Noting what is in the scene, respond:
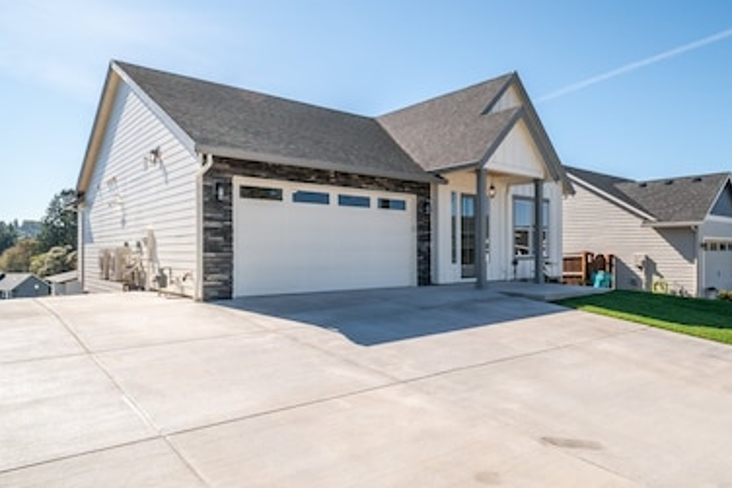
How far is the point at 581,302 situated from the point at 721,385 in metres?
5.60

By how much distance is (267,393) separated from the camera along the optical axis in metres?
5.08

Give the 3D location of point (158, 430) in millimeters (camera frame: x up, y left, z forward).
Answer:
(-1604, 1735, 4166)

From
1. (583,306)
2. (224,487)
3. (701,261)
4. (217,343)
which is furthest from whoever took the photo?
(701,261)

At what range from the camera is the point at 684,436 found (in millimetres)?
4106

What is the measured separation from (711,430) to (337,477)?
3818 mm

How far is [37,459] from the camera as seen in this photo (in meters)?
3.69

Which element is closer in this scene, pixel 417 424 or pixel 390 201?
pixel 417 424

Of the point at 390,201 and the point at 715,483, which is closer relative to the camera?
the point at 715,483

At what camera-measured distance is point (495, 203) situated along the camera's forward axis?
1484 cm

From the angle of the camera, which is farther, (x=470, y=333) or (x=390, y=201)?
(x=390, y=201)

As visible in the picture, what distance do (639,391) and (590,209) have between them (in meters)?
19.5

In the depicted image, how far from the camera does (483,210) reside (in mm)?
11913

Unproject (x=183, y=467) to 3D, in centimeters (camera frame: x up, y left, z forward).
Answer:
(-164, 130, 352)

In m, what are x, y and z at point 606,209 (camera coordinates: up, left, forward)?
(1.77, -12.12, 22.14)

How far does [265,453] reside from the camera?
373 cm

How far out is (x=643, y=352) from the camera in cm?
705

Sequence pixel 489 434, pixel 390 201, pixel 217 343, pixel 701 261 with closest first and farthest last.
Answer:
pixel 489 434 < pixel 217 343 < pixel 390 201 < pixel 701 261

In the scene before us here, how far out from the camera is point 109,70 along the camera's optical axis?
1434 centimetres

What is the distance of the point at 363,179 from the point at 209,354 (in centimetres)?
721

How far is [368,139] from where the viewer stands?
48.7 ft

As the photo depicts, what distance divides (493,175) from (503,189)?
95 cm

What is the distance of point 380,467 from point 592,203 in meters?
22.7
